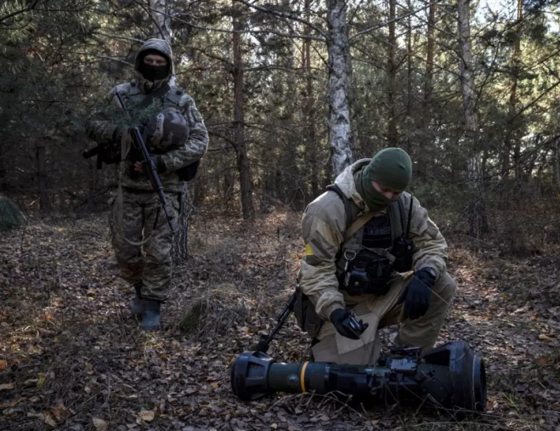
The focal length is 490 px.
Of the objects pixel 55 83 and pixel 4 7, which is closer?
pixel 4 7

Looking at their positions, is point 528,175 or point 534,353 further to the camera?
point 528,175

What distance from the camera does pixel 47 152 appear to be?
1462cm

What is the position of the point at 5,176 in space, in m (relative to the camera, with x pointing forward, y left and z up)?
(13.16, 7.37, 1.04)

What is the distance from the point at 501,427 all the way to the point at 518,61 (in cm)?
690

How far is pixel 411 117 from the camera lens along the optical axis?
11602 millimetres

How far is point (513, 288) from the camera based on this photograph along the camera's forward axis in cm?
581

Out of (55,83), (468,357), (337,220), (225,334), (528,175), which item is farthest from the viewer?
(55,83)

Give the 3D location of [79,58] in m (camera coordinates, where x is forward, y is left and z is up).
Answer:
(10.46, 4.28, 3.35)

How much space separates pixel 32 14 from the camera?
4562mm

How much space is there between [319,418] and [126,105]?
2970 millimetres

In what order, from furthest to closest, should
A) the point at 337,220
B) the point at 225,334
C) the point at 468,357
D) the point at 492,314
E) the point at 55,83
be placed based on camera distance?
the point at 55,83 > the point at 492,314 > the point at 225,334 > the point at 337,220 > the point at 468,357

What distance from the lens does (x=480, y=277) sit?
6.50 m

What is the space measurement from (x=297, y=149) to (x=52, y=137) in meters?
5.81

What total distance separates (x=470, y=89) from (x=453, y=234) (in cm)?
289

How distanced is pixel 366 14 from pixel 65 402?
10.1m

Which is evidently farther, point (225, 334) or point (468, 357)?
point (225, 334)

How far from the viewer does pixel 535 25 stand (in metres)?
7.23

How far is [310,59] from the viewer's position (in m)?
16.4

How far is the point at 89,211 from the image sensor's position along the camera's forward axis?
46.1 ft

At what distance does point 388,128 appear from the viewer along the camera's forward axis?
1205 centimetres

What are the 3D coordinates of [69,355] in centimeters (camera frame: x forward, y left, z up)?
(349, 150, -100)

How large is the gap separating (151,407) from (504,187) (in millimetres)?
5197
